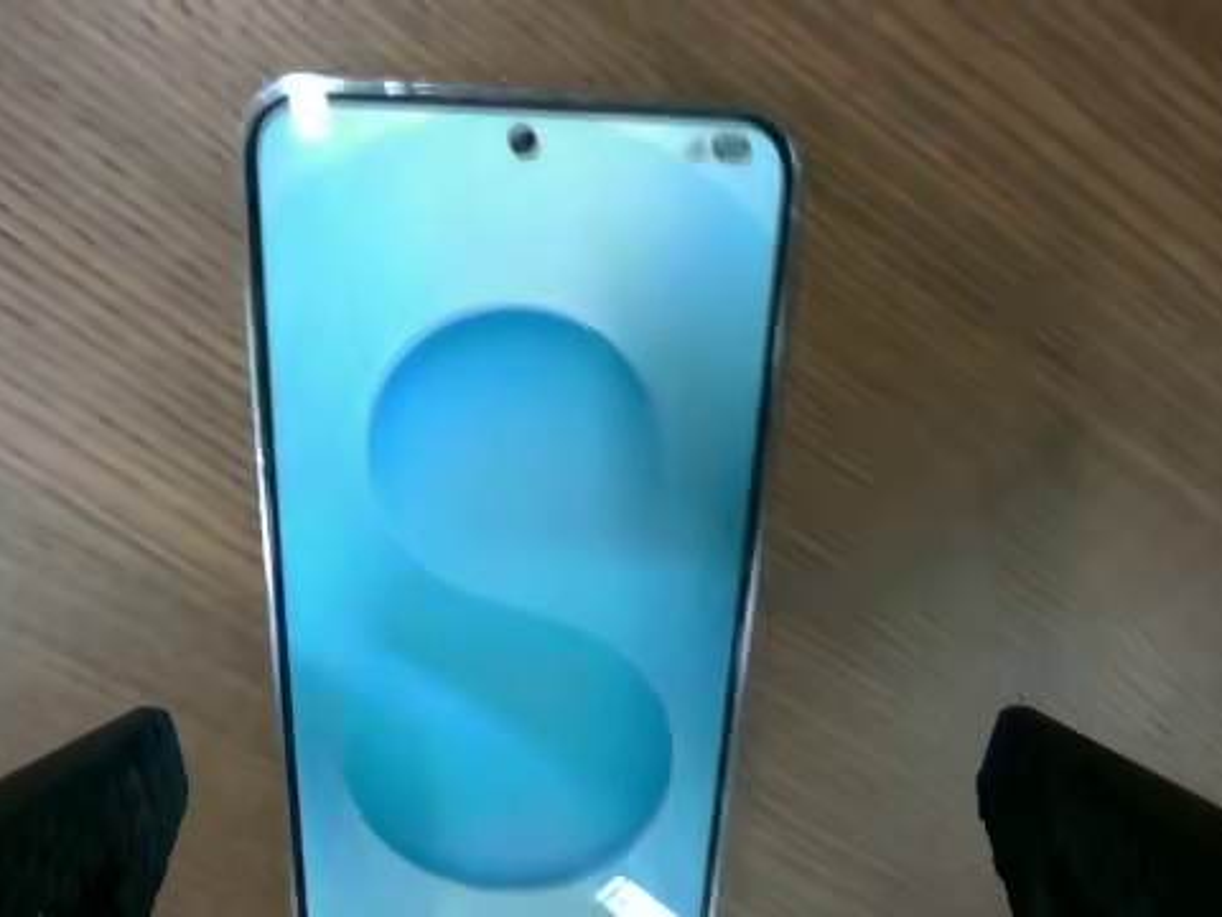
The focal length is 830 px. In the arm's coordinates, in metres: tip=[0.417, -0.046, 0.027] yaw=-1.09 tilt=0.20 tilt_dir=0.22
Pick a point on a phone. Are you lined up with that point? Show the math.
Phone: at (515, 485)
Where the gripper would land: (573, 640)
Offset right in the image ≈ -0.009 m
Offset up in the image ≈ 0.025 m
Image right, in the arm's axes = (cos(yaw), sin(yaw)) = (cos(-1.09), sin(-1.09)) = (0.462, -0.887)
Image up, in the arm's axes = (-sin(yaw), cos(yaw)) = (0.887, 0.462)
Move = offset right × image right + offset up × image up = -0.009 × (0.462, -0.887) + 0.025 × (0.887, 0.462) = (0.018, 0.020) m
New position = tip + move = (0.417, -0.046) + (0.018, 0.020) = (0.435, -0.026) m
Distance to move = √(0.018² + 0.020²) = 0.027 m
Lined up (within 0.02 m)? 0.027 ≥ 0.02, so no
